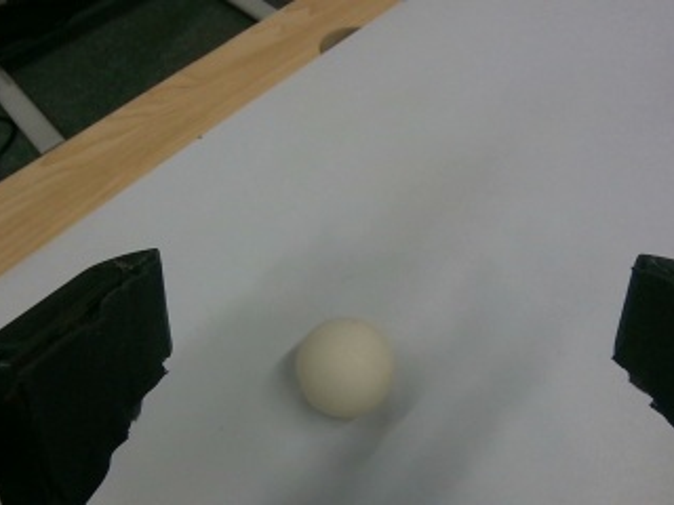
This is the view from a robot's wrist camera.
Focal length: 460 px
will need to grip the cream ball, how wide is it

1.6 inches.

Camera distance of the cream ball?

6.8 inches.

